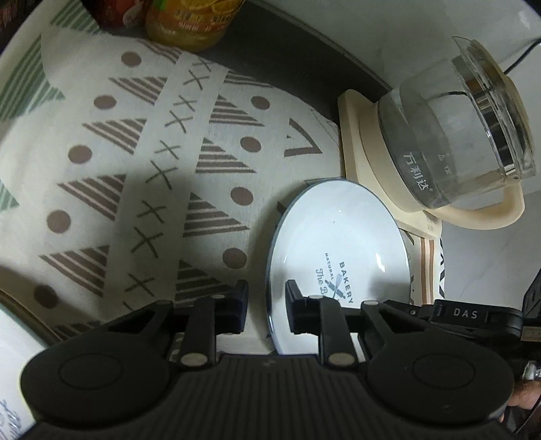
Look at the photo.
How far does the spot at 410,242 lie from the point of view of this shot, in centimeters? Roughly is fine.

31 cm.

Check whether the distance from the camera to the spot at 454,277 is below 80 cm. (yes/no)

yes

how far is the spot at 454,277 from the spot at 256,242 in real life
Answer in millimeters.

Estimated: 571 mm.

